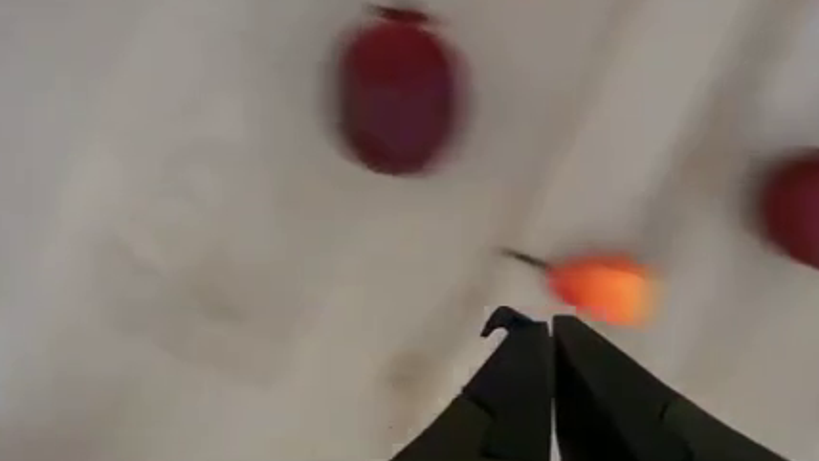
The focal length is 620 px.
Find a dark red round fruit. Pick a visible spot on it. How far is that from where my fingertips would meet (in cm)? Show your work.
Where the fingertips would meet: at (546, 336), depth ≈ 11.0 cm
Dark red round fruit: at (400, 115), depth ≈ 18.2 cm
Ahead = object depth − fingertip depth = 18.2 − 11.0 = 7.2 cm
Right of the fingertips ≈ -3.6 cm
Down from the fingertips ≈ -5.2 cm
Distance = √(ahead² + right² + down²) = √(7.2² + (-3.6)² + (-5.2)²) = 9.6 cm
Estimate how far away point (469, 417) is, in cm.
6.8
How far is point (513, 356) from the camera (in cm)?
8.7
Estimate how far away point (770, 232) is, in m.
0.232
